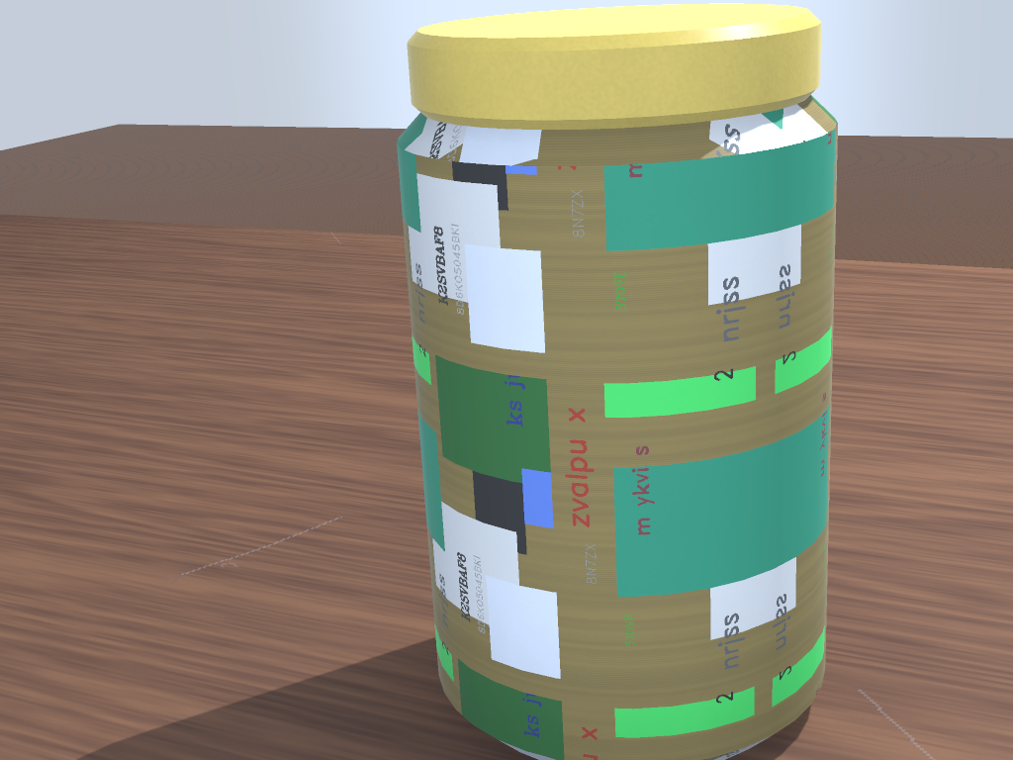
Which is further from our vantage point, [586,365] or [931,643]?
[931,643]

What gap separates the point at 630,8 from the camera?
278 mm

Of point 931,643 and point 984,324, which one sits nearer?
point 931,643

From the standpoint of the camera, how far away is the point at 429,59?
0.775 feet

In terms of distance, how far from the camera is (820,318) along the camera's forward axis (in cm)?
24.8

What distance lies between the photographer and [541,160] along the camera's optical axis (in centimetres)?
22.3

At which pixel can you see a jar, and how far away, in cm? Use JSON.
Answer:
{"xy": [624, 371], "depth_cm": 23.1}

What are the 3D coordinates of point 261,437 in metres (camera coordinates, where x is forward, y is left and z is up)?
(0.451, 0.081, -0.019)

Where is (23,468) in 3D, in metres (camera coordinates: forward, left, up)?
(0.436, 0.155, -0.028)

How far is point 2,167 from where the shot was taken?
527.2cm

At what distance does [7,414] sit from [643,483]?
323mm

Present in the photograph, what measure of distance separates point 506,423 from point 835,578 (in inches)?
5.16

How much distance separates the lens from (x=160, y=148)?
5521 millimetres

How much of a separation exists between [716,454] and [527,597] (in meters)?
0.044

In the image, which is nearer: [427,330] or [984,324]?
[427,330]

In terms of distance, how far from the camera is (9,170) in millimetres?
5191

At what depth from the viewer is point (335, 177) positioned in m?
4.653

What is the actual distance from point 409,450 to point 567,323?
0.210 meters
